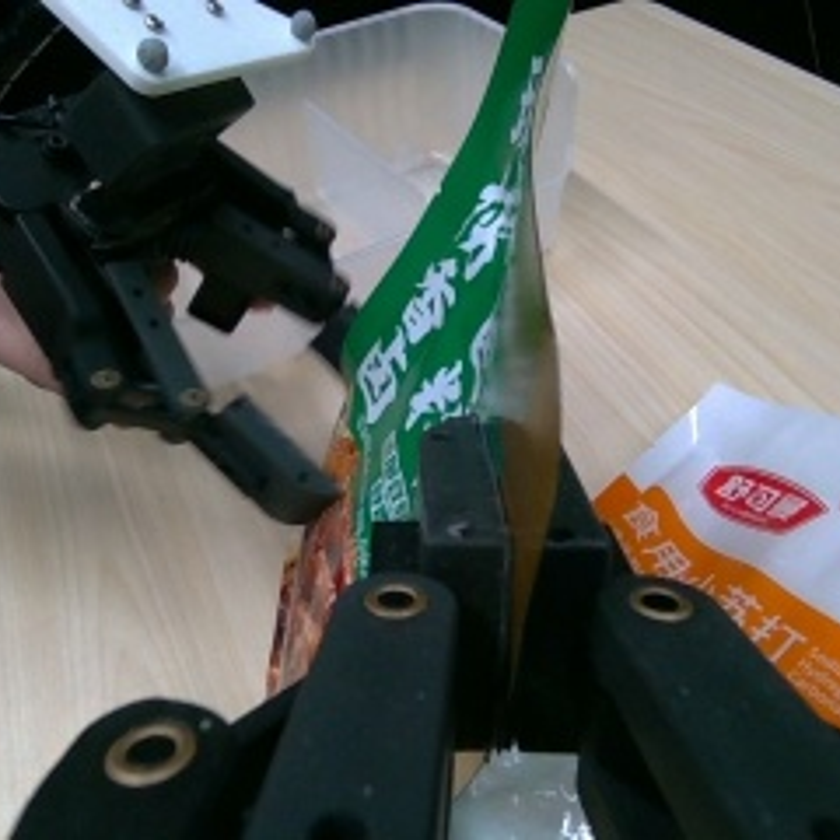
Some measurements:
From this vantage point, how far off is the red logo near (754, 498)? About 257 millimetres from the camera.
